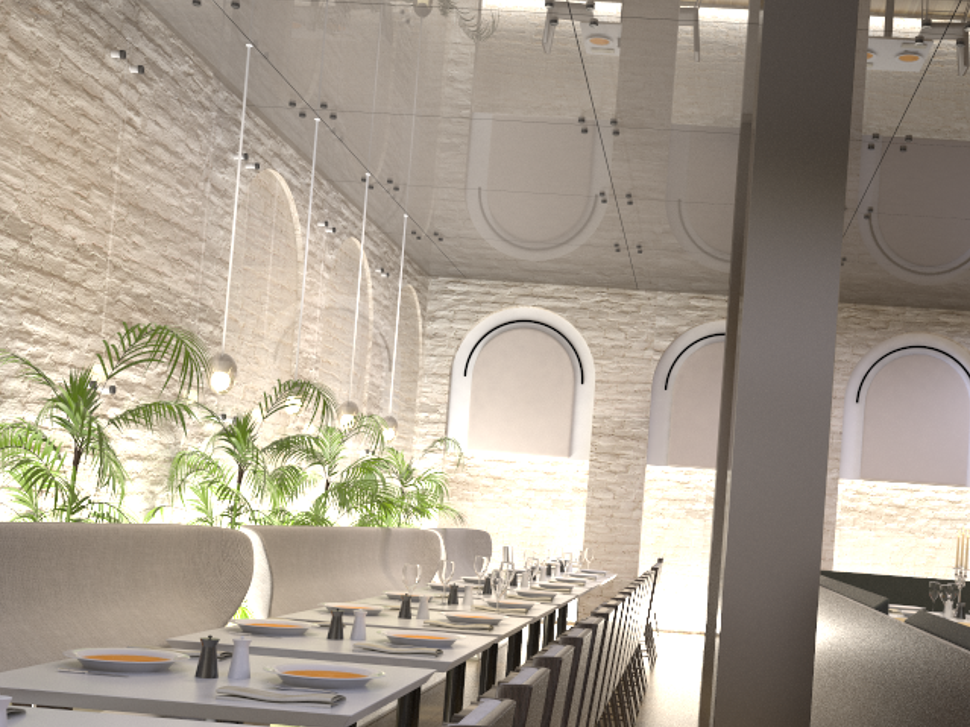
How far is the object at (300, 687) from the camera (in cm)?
337.6
